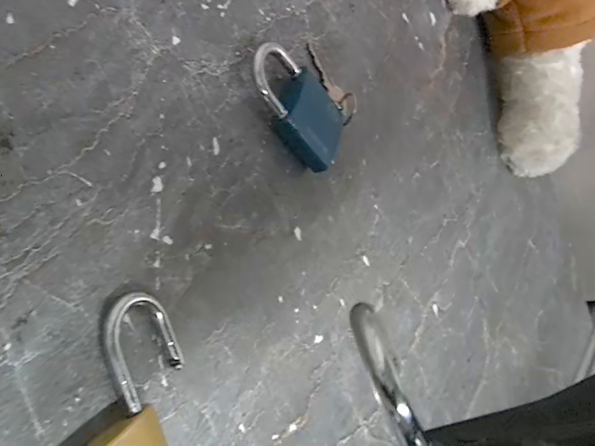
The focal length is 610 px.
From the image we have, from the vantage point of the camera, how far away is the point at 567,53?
52.2cm

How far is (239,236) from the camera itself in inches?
10.45

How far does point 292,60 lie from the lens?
0.970ft

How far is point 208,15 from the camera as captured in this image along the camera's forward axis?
0.27 metres

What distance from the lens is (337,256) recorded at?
0.32 metres

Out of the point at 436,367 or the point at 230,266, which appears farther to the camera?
the point at 436,367

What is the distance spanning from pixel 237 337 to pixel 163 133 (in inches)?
3.29

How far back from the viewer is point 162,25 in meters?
0.24

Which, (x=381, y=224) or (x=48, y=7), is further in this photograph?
(x=381, y=224)

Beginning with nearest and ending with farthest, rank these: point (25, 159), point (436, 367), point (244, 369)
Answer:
point (25, 159), point (244, 369), point (436, 367)

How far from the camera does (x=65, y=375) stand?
0.646ft

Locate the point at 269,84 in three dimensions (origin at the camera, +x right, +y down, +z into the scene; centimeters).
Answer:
(-1.5, -6.5, 29.4)

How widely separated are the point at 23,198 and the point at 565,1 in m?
0.46

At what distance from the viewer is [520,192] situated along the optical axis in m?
0.56

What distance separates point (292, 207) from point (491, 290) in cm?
23.1

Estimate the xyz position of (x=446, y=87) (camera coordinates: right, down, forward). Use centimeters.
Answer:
(11.1, -9.8, 46.1)

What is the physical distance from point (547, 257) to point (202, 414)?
1.435 ft

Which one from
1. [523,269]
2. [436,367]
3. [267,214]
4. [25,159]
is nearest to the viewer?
[25,159]

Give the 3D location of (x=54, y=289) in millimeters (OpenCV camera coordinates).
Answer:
(-78, 19, 196)

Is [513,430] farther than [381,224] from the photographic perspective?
No

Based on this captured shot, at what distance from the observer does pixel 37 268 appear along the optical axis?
0.633 ft

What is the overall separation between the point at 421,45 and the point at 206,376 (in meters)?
0.29

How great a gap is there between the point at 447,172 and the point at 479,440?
1.005ft
